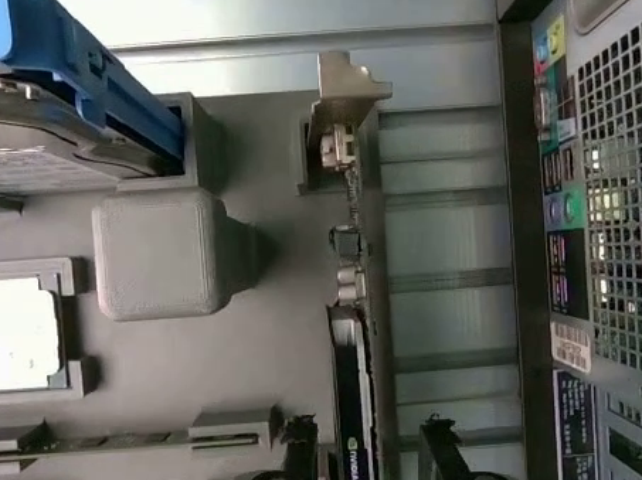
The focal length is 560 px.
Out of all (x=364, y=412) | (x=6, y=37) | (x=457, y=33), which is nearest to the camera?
(x=6, y=37)

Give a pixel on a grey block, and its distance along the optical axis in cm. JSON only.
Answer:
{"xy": [163, 254], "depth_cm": 12.5}

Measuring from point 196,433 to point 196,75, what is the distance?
16.8 cm

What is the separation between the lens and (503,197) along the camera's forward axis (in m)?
0.269

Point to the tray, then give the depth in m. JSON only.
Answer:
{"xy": [262, 353], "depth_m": 0.264}

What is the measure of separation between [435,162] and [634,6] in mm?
111

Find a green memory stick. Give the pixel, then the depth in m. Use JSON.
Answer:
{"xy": [99, 441], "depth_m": 0.249}

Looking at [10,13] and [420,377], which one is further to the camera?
[420,377]

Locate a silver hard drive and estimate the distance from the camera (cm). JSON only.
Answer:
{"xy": [14, 140], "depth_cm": 15.3}

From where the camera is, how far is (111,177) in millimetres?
221

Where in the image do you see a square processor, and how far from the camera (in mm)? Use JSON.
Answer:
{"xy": [12, 332], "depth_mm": 250}

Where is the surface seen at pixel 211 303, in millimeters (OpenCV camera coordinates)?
(-25, 15, 127)

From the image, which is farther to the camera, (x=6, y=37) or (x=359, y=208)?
(x=359, y=208)

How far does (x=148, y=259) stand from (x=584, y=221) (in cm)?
16.8

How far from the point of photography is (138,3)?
277mm

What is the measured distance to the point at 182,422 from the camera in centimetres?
26.3

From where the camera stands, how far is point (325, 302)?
26.5 centimetres

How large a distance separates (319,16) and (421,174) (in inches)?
3.57

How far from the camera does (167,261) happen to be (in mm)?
125

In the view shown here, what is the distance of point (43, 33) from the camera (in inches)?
4.53

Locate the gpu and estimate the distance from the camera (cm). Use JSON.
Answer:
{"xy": [355, 452], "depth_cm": 19.0}

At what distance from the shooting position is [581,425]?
25.1 cm

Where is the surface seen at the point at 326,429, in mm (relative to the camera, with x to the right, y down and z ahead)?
(3, 91, 263)
